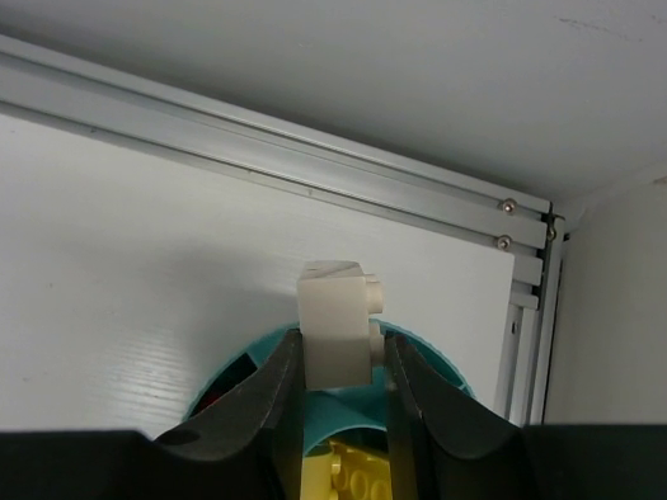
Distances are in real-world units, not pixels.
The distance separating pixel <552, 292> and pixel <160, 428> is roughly 29 cm.
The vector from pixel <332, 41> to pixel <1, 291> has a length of 22 cm.
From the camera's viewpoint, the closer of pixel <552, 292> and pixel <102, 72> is pixel <102, 72>.
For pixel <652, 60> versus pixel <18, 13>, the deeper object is pixel <18, 13>.
